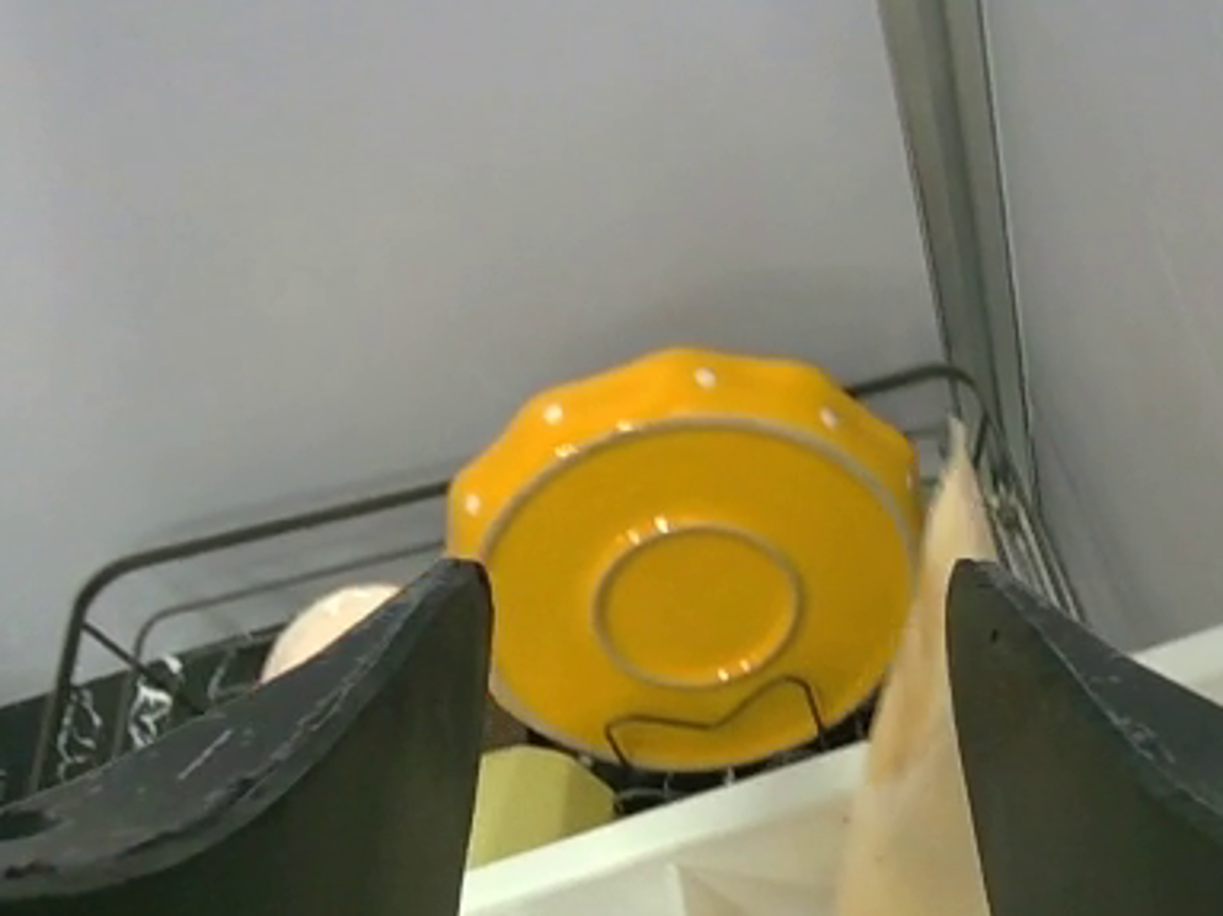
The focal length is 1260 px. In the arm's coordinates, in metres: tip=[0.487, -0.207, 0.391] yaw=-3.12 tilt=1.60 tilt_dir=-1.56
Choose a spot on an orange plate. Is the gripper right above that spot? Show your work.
Orange plate: pixel (684, 579)
Going straight down, the gripper lands at: (853, 905)
Gap right in the picture ≈ -0.076 m
Gap up in the picture ≈ 0.185 m
Picture right, in the arm's axes = (cos(yaw), sin(yaw)) = (cos(-3.12), sin(-3.12)) = (-1.000, -0.022)
Picture up, in the arm's axes = (-sin(yaw), cos(yaw)) = (0.022, -1.000)
Move = gap right × picture right + gap up × picture up = -0.076 × (-1.000, -0.022) + 0.185 × (0.022, -1.000) = (0.080, -0.183) m
Goal = tip + move = (0.487, -0.207) + (0.080, -0.183) = (0.567, -0.390) m
Distance to move = √(0.080² + (-0.183)²) = 0.200 m
Lined up (within 0.02 m)? 0.200 ≥ 0.02, so no
